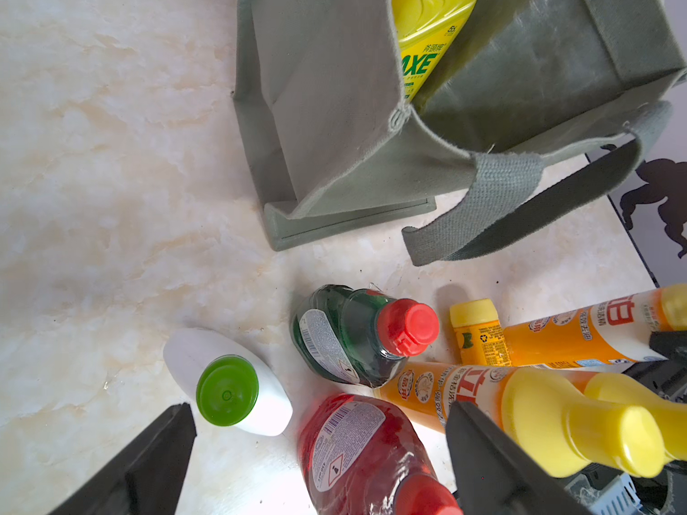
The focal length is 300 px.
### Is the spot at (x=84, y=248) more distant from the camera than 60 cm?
no

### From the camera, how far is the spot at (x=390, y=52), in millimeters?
About 126 mm.

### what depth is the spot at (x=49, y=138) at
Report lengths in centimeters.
Depth: 29.6 cm.

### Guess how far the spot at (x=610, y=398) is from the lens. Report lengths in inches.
That's 8.2 in.

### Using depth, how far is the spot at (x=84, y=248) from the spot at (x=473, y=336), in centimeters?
roughly 43.8 cm

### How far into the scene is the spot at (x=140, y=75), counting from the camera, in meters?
About 0.348 m from the camera.

